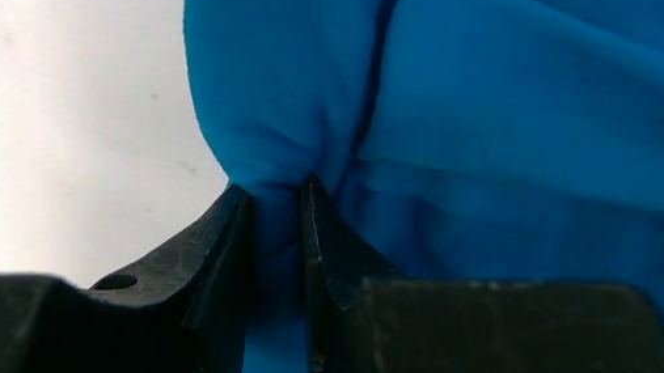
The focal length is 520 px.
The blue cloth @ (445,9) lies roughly 68 millimeters from the fingertips.
